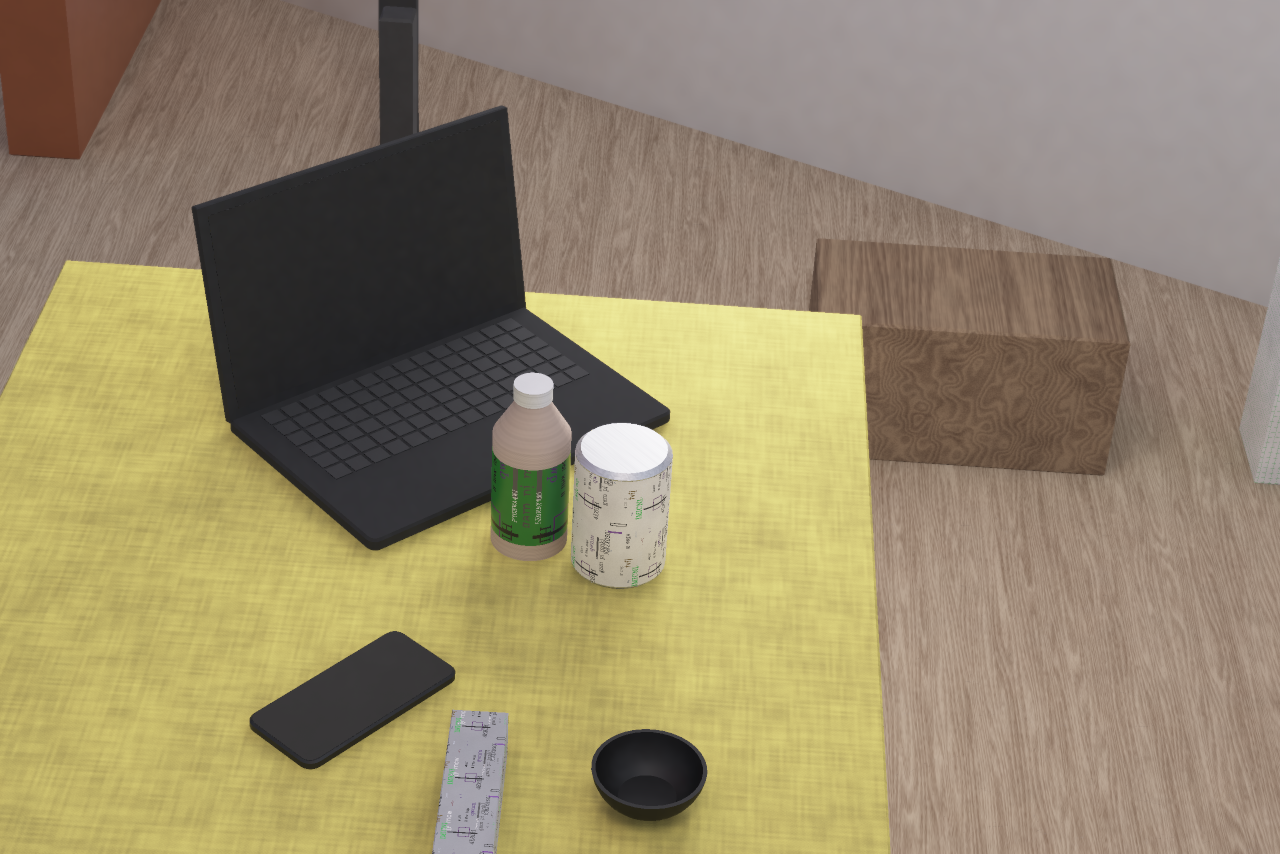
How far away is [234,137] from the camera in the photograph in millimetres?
4294

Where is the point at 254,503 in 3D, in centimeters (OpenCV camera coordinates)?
(-30.8, 6.1, 190.1)

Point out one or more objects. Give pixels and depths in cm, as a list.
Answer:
- bottle (530, 473): 181.0 cm
- bowl (648, 773): 166.0 cm

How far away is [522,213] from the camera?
4120 mm

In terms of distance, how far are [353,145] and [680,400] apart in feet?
7.73

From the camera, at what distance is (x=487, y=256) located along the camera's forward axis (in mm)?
2097

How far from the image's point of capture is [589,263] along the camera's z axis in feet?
13.10

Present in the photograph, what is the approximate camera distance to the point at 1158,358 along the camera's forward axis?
3.84 metres

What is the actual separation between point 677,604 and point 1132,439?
196.3 cm

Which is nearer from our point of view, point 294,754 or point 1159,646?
point 294,754

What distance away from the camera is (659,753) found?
166.2 cm

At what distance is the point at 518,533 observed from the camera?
1.84 meters

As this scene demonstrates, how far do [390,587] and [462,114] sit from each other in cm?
268.8

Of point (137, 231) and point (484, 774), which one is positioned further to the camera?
point (137, 231)

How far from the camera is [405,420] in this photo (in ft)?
6.52

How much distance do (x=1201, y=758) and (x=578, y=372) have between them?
1345 millimetres

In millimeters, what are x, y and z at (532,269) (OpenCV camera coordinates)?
(-179, -263, 3967)

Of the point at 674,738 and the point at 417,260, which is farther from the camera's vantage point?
the point at 417,260
